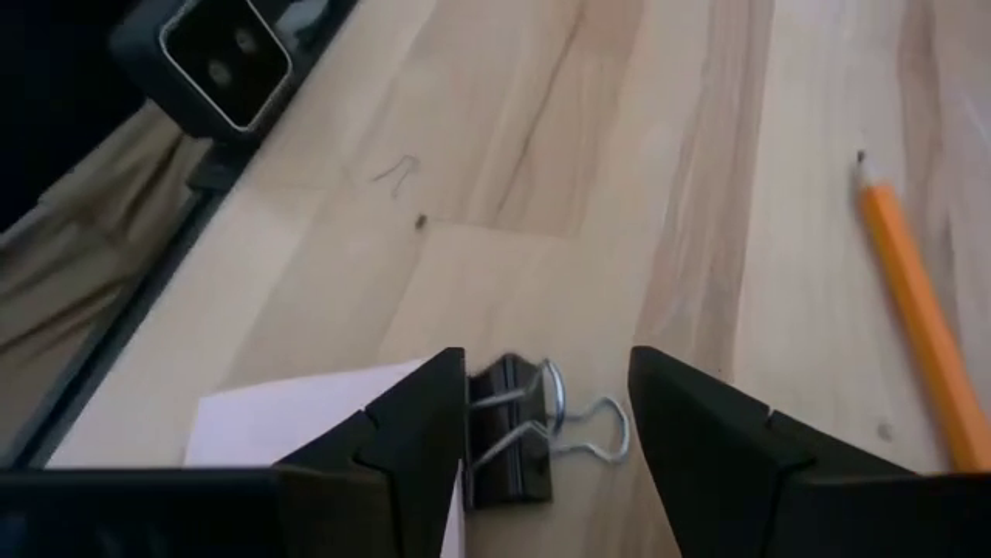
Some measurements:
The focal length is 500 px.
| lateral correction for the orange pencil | 0.09 m right |
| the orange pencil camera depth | 0.11 m |
